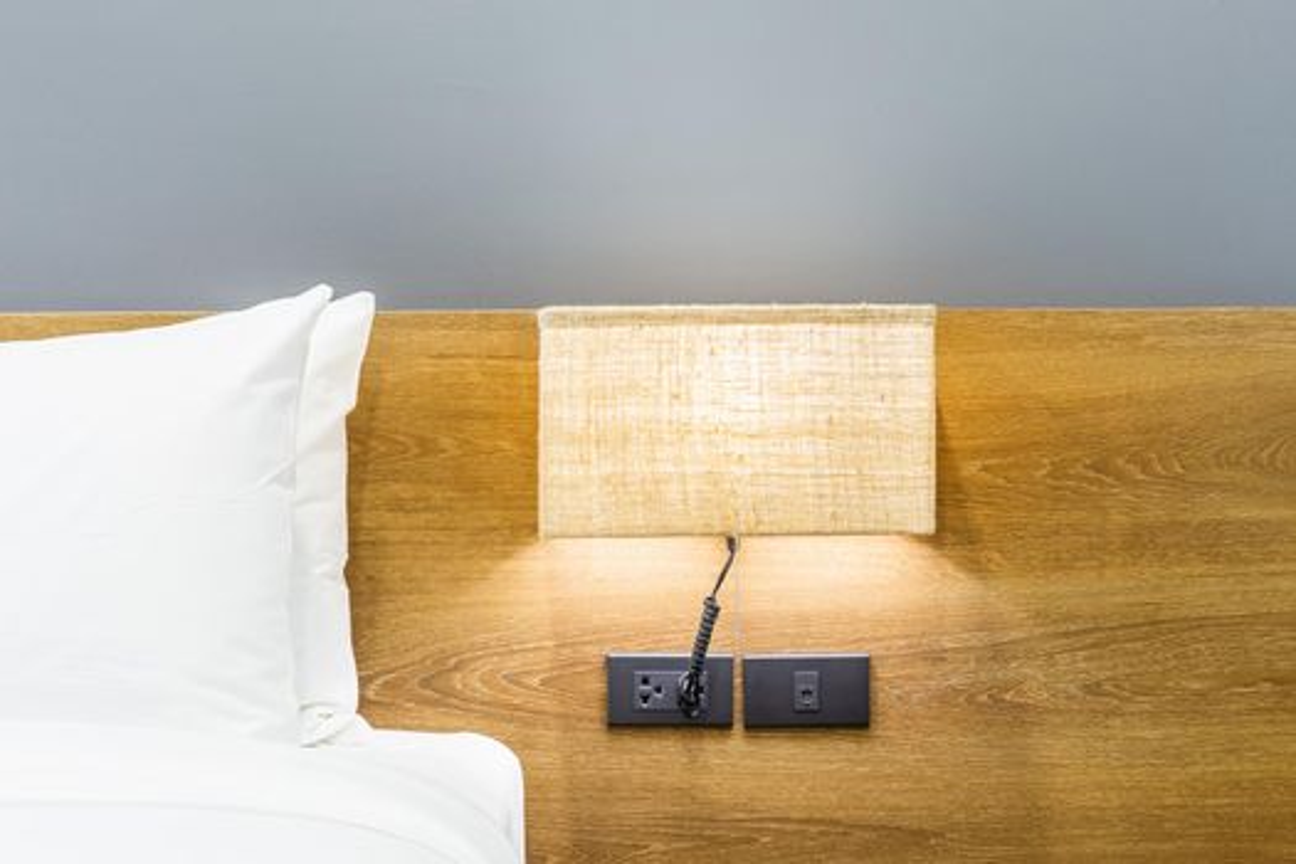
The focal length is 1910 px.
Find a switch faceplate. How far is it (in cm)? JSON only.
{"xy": [805, 689], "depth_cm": 186.6}
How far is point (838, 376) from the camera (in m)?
1.751
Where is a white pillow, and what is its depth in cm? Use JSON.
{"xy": [327, 524], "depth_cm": 182.1}
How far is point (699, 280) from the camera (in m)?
1.960
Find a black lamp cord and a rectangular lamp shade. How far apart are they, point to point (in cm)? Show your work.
Black lamp cord: pixel (704, 640), depth ≈ 182.6 cm
Rectangular lamp shade: pixel (734, 420), depth ≈ 174.7 cm
Offset in the image plane ≈ 21.1 cm
Depth offset = 182.6 − 174.7 = 7.9 cm
Total distance = √(offset in the image plane² + depth offset²) = √(21.1² + 7.9²) = 22.5 cm
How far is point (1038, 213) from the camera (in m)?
1.963
